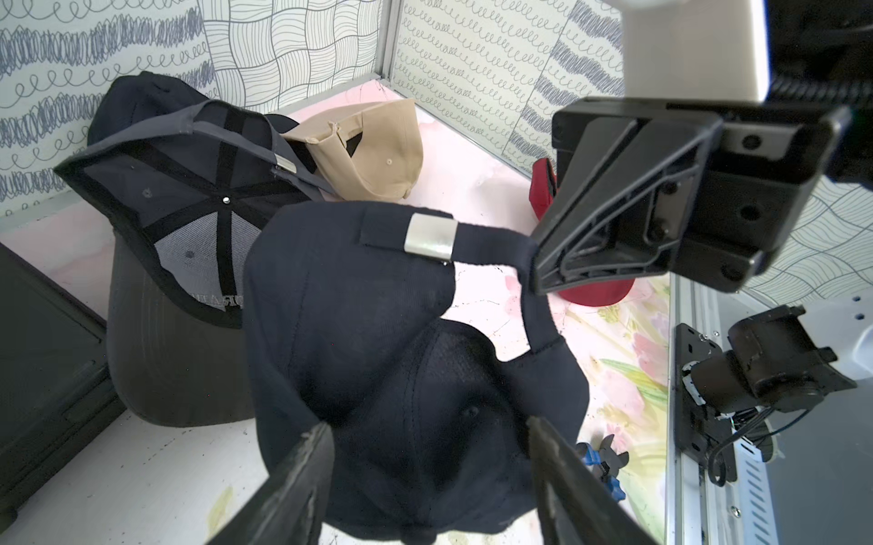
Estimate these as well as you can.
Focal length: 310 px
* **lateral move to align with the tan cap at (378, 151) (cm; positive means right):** -8
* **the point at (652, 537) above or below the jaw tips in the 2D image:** below
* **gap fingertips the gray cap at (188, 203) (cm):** 36
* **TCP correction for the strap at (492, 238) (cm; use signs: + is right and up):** (2, 4)
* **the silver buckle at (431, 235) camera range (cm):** 11
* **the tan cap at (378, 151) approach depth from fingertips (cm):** 43
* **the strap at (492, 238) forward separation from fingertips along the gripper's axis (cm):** 5
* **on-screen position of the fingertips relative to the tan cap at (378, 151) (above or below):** below
